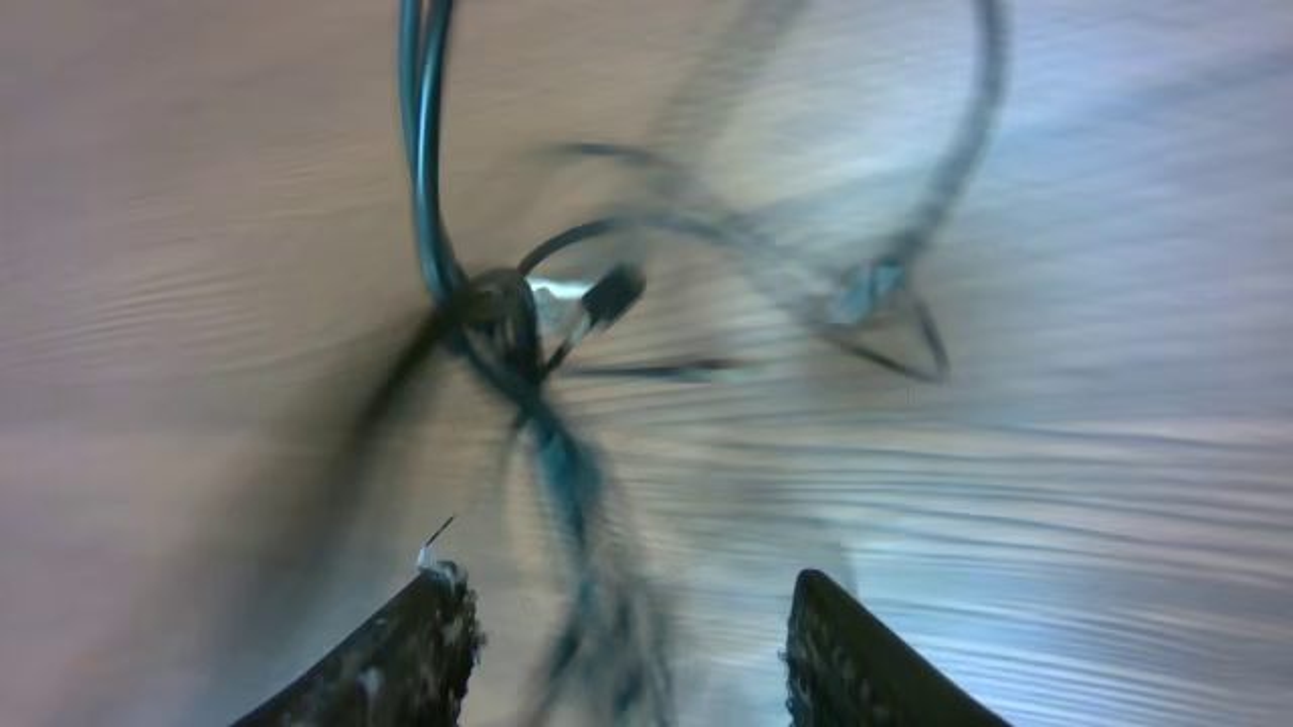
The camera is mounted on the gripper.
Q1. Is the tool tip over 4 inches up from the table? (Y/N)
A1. Y.

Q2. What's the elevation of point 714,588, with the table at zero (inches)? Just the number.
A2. 0.0

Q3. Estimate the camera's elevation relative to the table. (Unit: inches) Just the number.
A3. 10.3

